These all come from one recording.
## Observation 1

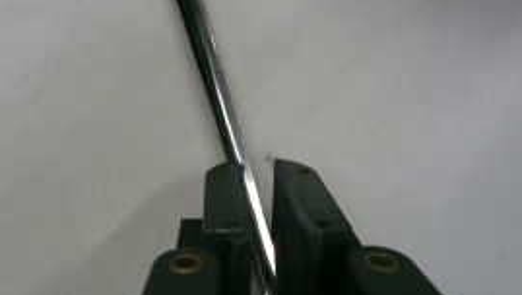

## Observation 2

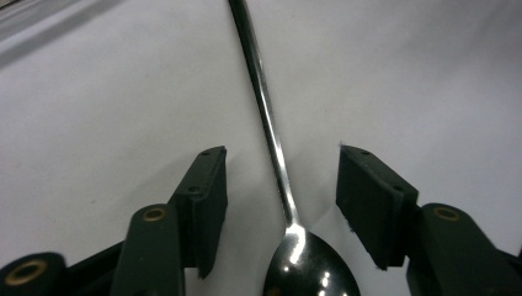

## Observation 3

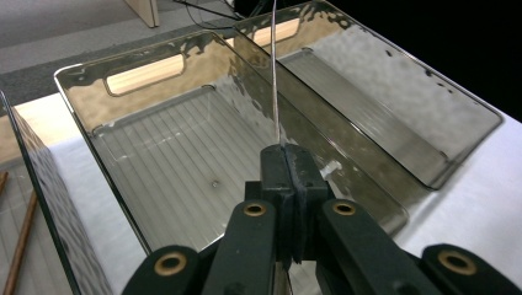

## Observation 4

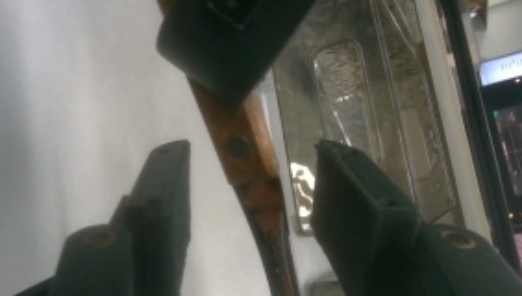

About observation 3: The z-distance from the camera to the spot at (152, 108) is 30.8 centimeters.
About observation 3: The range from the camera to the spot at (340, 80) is 38.8 centimeters.
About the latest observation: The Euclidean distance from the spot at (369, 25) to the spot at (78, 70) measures 17.9 centimeters.
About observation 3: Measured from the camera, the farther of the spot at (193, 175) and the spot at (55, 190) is the spot at (193, 175).
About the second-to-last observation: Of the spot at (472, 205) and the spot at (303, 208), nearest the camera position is the spot at (303, 208).
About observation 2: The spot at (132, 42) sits 13.0 centimeters from the camera.
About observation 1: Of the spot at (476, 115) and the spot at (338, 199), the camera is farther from the spot at (476, 115).
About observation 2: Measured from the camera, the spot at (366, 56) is 14.6 centimeters away.
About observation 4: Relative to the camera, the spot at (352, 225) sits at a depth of 7.9 centimeters.
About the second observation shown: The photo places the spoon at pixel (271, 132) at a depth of 12.3 centimeters.
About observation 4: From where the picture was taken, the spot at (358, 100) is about 25.0 centimeters away.
